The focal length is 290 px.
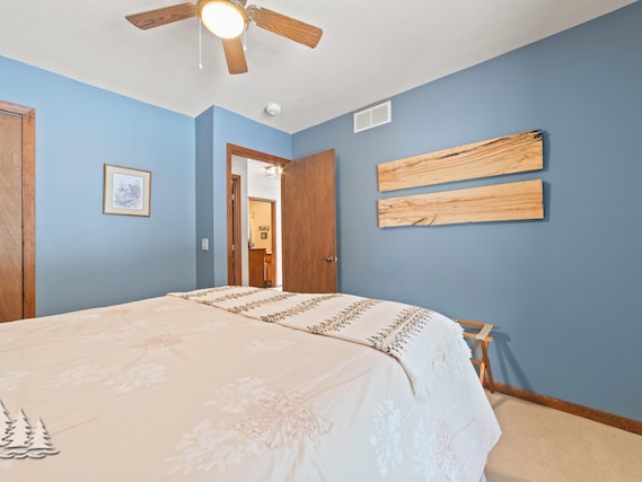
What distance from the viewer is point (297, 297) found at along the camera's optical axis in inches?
61.4

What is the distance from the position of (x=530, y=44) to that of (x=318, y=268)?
8.15ft

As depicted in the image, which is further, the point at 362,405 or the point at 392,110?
the point at 392,110

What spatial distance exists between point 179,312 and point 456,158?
226cm

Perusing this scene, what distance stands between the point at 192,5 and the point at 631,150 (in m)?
2.59

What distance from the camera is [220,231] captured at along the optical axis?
2.84 meters

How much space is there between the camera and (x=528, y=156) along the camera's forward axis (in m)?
2.05

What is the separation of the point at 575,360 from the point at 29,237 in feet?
12.9

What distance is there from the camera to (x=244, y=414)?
22.0 inches

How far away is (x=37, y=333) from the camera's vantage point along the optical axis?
3.31ft

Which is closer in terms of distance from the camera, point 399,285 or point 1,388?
point 1,388

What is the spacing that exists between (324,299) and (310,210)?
6.11 ft

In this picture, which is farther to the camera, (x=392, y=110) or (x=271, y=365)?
(x=392, y=110)

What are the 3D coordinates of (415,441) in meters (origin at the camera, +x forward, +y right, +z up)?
(0.77, 0.25, -0.53)

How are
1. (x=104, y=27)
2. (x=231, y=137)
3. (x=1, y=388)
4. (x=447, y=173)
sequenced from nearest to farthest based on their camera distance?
(x=1, y=388) → (x=104, y=27) → (x=447, y=173) → (x=231, y=137)

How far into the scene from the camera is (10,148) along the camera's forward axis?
2.01 meters

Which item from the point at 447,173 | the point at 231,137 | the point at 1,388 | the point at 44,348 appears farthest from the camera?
the point at 231,137

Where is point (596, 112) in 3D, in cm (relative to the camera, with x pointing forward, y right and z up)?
(187, 172, 81)

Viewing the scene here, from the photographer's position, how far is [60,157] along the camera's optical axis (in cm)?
221

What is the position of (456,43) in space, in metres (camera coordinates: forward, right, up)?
(2.05, 0.94, 1.39)

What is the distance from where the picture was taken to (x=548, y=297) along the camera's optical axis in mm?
2011

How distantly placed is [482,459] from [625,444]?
3.93ft

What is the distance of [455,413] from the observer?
3.41ft
